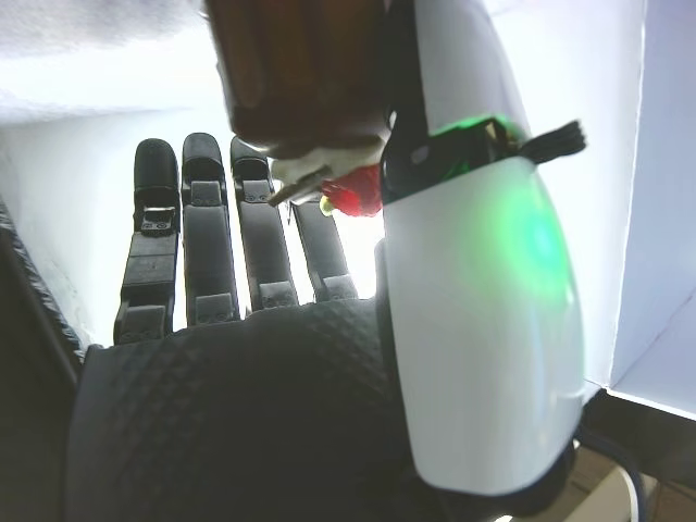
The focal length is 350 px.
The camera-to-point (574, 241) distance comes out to 14.9 cm.
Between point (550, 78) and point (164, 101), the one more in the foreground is point (550, 78).
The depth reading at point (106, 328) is 27.1 cm.
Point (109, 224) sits 25.5 cm from the camera.
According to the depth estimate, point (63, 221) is 24.7 cm from the camera.
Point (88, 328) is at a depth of 26.8 cm.
